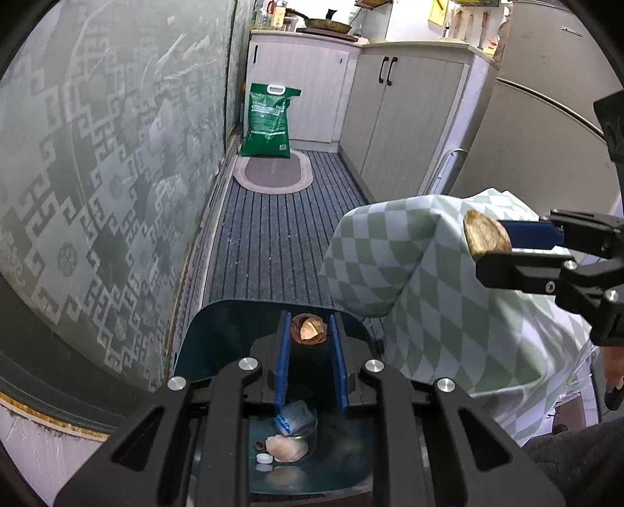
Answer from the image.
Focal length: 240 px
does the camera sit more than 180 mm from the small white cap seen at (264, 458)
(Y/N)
Y
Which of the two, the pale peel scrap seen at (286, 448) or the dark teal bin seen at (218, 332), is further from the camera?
The pale peel scrap
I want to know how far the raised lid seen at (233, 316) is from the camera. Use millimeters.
290 mm
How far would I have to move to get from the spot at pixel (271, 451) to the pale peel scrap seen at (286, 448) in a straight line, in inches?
1.2 in
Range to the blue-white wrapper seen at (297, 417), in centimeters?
39.9 cm
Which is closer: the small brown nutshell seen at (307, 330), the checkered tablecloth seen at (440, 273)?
The small brown nutshell
